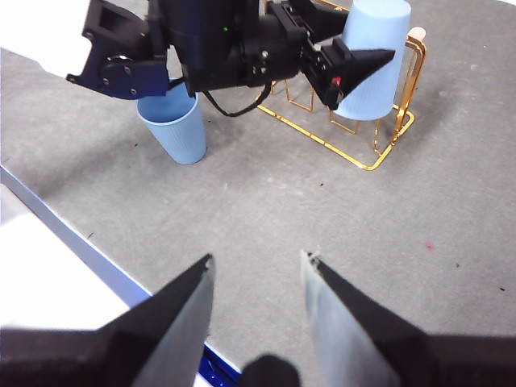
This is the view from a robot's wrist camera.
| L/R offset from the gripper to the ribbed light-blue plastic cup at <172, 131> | Left: 4.6 in |
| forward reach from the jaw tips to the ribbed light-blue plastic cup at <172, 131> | 13.7 in |
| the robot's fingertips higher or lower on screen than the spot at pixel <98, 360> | Higher |
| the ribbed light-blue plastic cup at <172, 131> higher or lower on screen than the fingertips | Higher |
